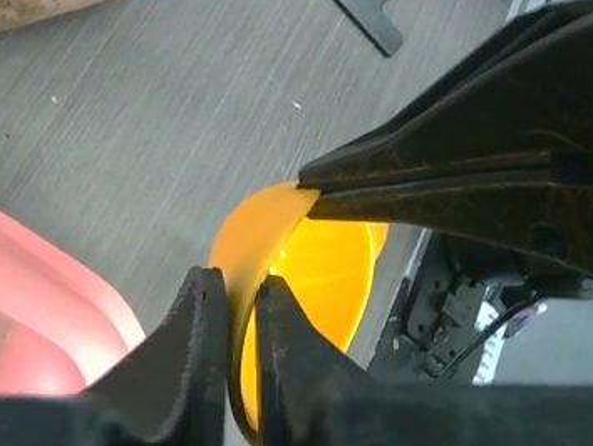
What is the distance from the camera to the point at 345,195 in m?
0.17

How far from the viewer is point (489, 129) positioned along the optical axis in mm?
131

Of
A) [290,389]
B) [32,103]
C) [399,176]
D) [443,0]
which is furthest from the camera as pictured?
[443,0]

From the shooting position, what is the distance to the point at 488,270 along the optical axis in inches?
20.72

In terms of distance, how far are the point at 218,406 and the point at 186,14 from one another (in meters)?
0.39

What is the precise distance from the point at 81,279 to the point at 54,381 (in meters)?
0.04

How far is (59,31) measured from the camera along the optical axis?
1.250ft

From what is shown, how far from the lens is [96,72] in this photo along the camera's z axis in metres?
0.39

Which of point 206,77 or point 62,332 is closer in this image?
point 62,332

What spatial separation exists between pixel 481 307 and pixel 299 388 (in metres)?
0.52

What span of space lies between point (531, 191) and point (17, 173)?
0.31m

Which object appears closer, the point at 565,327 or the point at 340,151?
the point at 340,151

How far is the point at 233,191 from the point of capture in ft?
1.45

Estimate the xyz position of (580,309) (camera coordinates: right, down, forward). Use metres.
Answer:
(0.283, 0.086, 0.676)

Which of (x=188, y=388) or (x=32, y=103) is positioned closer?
(x=188, y=388)

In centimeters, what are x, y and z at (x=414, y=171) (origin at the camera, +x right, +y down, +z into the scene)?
(2.7, -1.2, 15.2)

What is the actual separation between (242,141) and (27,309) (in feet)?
0.75

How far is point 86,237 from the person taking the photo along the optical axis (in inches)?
14.90

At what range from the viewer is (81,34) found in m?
0.39

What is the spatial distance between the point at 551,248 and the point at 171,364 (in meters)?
0.08

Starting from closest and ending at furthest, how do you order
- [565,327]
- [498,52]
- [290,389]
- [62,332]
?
[290,389] < [498,52] < [62,332] < [565,327]

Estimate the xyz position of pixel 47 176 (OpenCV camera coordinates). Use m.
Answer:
(-0.143, -0.026, 0.368)

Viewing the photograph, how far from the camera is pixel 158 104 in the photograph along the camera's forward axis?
41.6 cm
